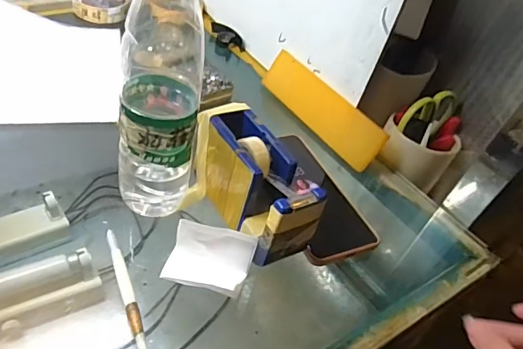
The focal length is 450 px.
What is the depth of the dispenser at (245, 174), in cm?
39.3
